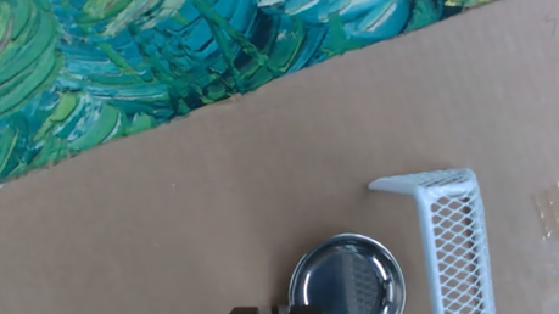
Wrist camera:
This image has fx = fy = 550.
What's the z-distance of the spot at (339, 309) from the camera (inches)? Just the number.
11.3
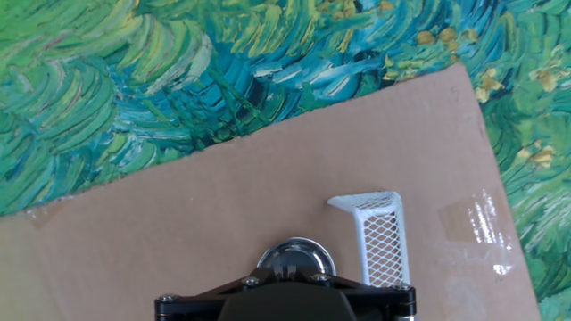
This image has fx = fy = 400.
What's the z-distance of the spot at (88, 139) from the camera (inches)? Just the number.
11.1
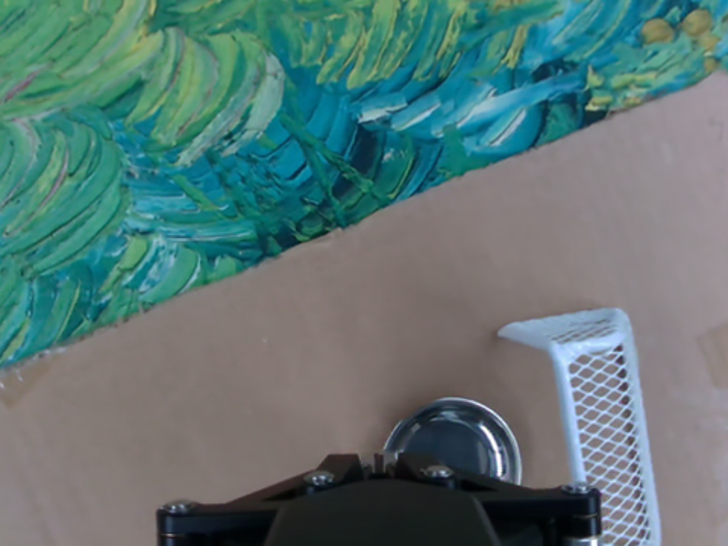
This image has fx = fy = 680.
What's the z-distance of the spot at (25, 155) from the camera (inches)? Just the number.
11.1
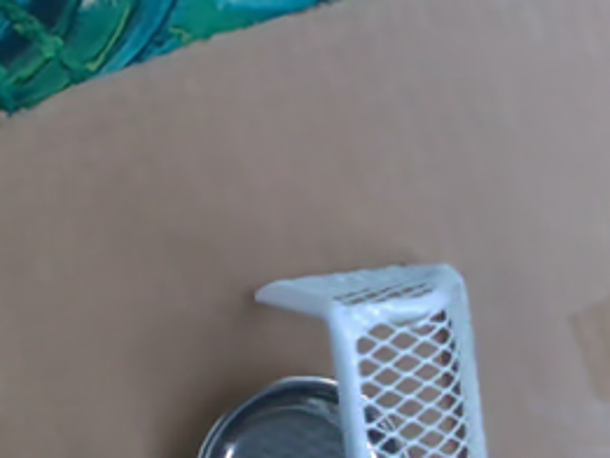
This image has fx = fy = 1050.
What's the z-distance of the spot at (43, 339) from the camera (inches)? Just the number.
10.7
